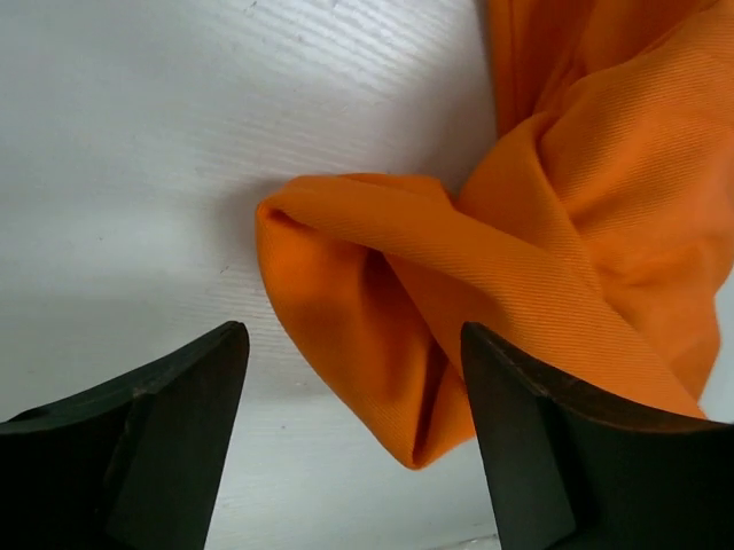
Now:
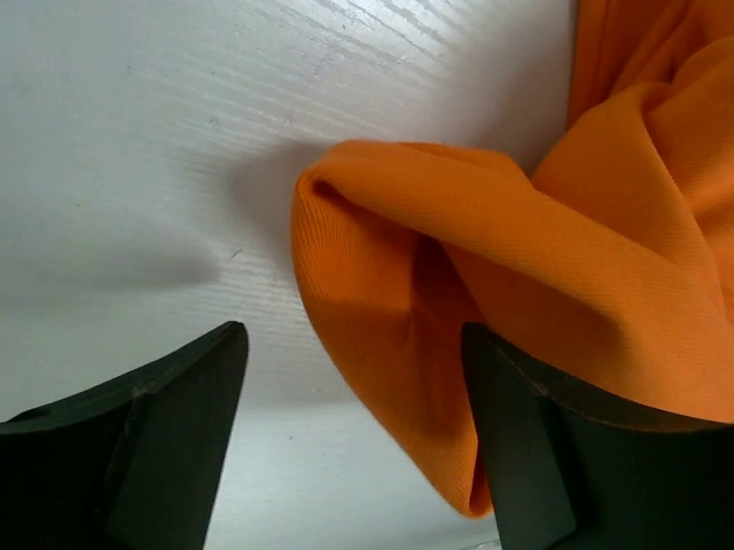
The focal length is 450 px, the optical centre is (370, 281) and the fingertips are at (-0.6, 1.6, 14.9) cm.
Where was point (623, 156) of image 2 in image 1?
[518, 174]
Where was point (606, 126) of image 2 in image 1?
[508, 152]
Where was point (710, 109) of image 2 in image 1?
[577, 134]
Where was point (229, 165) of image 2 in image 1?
[213, 201]
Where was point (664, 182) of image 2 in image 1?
[545, 193]
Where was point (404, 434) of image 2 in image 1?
[358, 404]
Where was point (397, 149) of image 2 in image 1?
[338, 181]
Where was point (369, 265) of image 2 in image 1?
[323, 274]
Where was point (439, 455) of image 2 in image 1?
[387, 418]
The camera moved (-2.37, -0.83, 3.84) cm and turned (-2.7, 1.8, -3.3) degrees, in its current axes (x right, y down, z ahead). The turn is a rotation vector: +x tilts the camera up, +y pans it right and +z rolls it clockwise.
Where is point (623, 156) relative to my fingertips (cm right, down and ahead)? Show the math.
Same point in image 1: (518, 174)
Lens distortion: small
With the camera's turn undone = (518, 174) rotated by (2.7, -1.8, 3.3) degrees = (511, 161)
Shift in x = 511 - 623 = -112 px
Pixels from centre = 511 - 370 = 141 px
Depth = (focal length * move right - pixels from centre * move ahead) / shift = (450 * (-2.37) - 141 * 3.84) / (-112) = (-1066.5 - 541.44) / (-112) = -1607.94 / (-112) = 14.4 cm
Right of the camera = (x - centre x) * depth / focal length = (623 - 370) * 14.4 / 450 = 8.1 cm
Down from the camera = (y - centre y) * depth / focal length = (156 - 281) * 14.4 / 450 = -4.0 cm
Offset = (right, down, depth) - fingertips = (8.1, -4.0, 14.4) - (-0.6, 1.6, 14.9) = (8.7, -5.6, -0.5) cm
Would closing now pinch that exact spot? no
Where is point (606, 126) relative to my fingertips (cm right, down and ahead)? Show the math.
Same point in image 1: (508, 152)
Lens distortion: small
With the camera's turn undone = (508, 152) rotated by (2.7, -1.8, 3.3) degrees = (502, 138)
Shift in x = 502 - 606 = -104 px
Pixels from centre = 502 - 370 = 132 px
Depth = (focal length * move right - pixels from centre * move ahead) / shift = (450 * (-2.37) - 132 * 3.84) / (-104) = (-1066.5 - 506.88) / (-104) = -1573.38 / (-104) = 15.1 cm
Right of the camera = (x - centre x) * depth / focal length = (606 - 370) * 15.1 / 450 = 7.9 cm
Down from the camera = (y - centre y) * depth / focal length = (126 - 281) * 15.1 / 450 = -5.2 cm
Offset = (right, down, depth) - fingertips = (7.9, -5.2, 15.1) - (-0.6, 1.6, 14.9) = (8.5, -6.8, 0.2) cm
Would closing now pinch that exact spot? no
